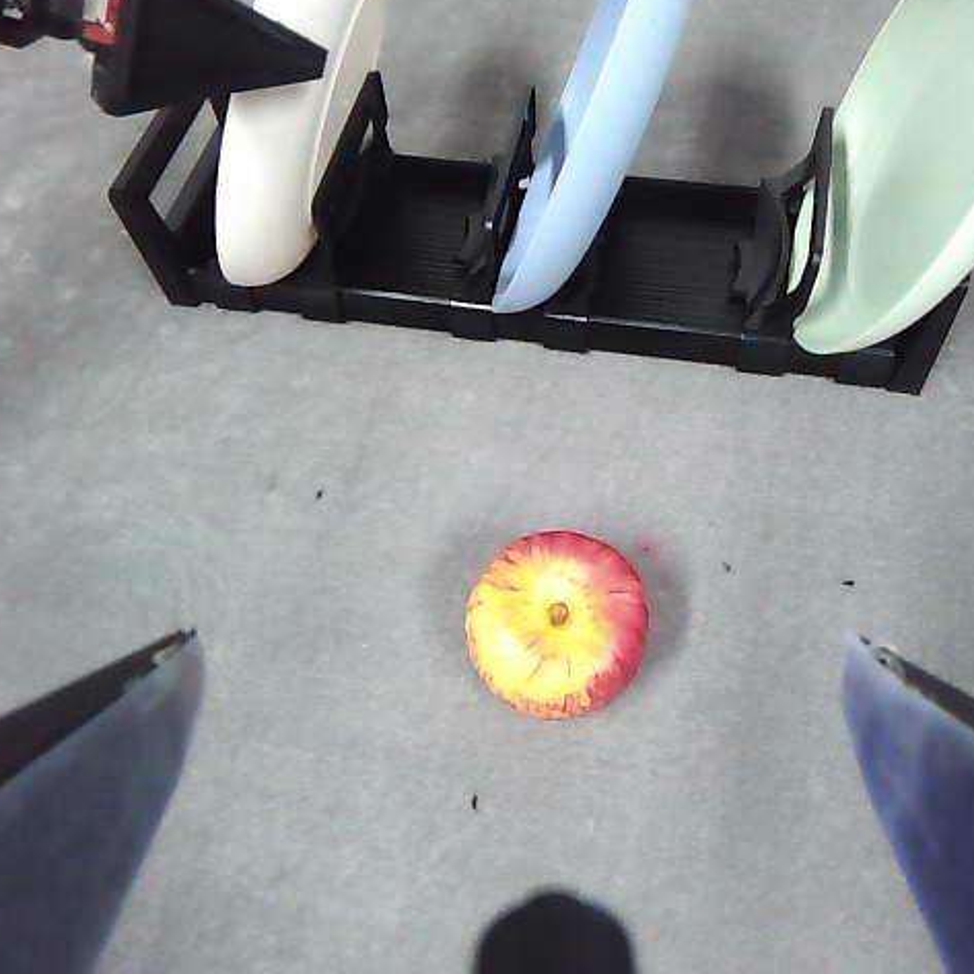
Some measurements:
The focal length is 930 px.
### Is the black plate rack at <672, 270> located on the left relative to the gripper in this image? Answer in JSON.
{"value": false}

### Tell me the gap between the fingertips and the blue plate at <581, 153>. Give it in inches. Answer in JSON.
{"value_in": 10.1}

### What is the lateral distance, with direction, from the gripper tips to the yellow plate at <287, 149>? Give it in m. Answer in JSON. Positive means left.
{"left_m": 0.105}

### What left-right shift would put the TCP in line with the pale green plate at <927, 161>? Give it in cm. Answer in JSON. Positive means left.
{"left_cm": -18.0}

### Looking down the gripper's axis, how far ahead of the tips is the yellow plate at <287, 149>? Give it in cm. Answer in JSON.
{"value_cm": 29.2}

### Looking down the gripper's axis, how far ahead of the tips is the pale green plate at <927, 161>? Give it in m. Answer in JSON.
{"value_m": 0.342}

